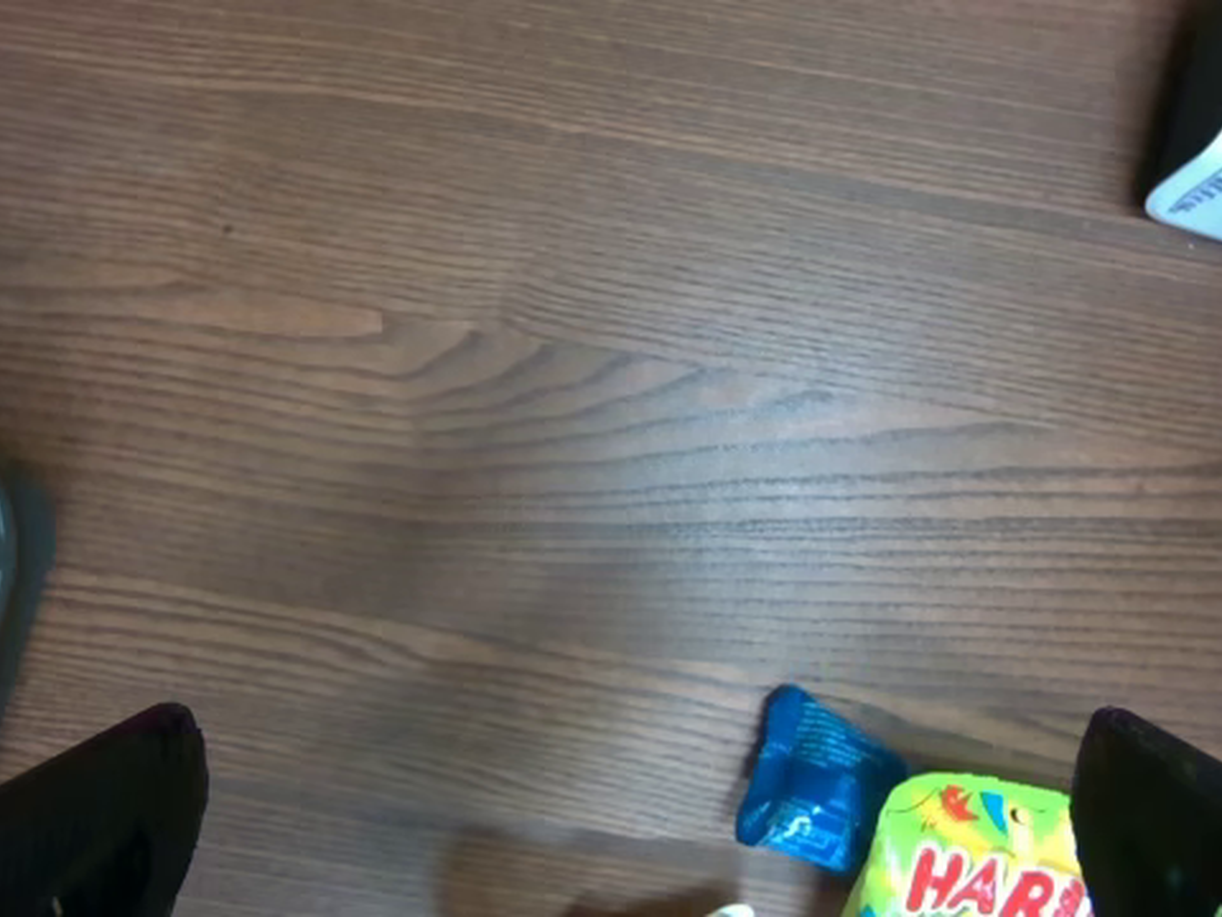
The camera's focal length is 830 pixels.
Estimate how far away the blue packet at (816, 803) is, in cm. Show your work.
Physical span ~ 5.2 cm
Opposite edges: (799, 858), (842, 722)
Apparent span = sqrt((842 - 799)**2 + (858 - 722)**2) = 143 px
Distance from the camera = focal length * physical span / apparent span = 830 * 5.2 / 143 = 30.2 cm
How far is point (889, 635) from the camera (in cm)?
34.1
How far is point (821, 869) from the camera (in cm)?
33.5
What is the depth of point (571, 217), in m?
0.34
